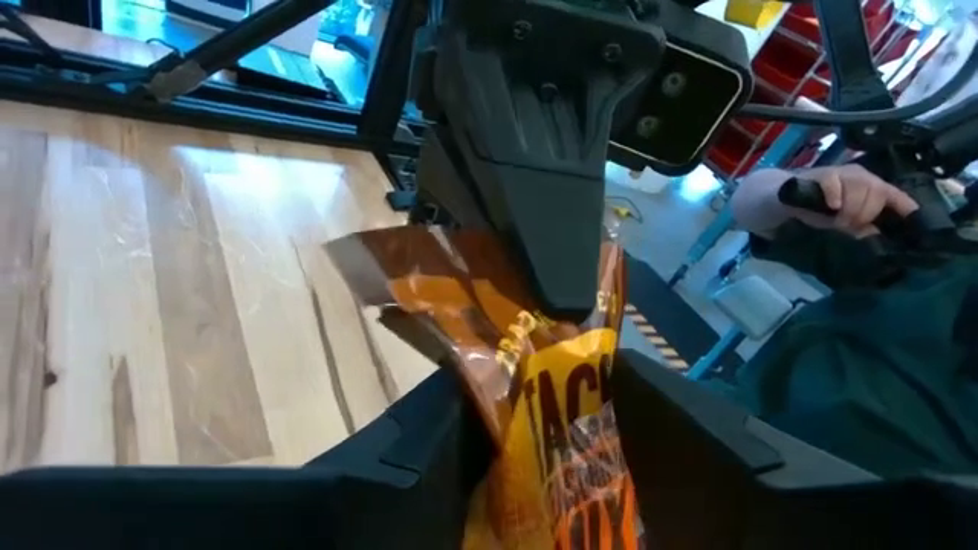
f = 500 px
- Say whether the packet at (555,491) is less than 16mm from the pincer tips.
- No.
